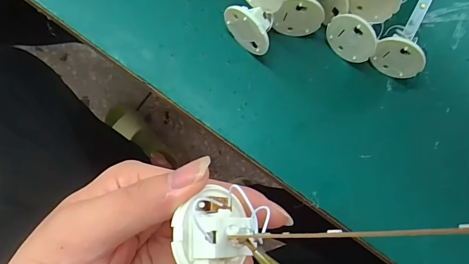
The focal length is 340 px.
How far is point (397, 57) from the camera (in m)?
0.254
